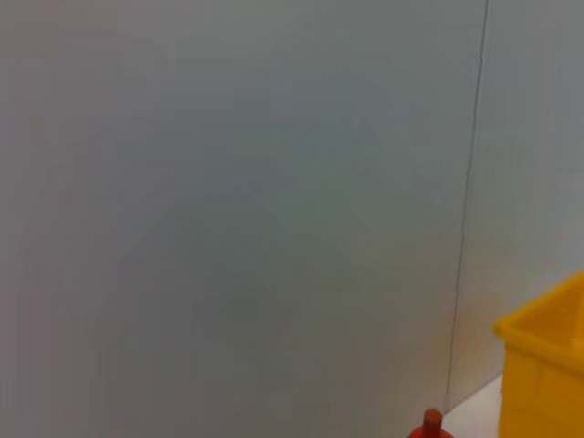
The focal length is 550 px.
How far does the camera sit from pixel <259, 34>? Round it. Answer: approx. 26cm
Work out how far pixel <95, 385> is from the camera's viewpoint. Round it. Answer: approx. 24cm
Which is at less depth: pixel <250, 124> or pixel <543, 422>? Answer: pixel <250, 124>
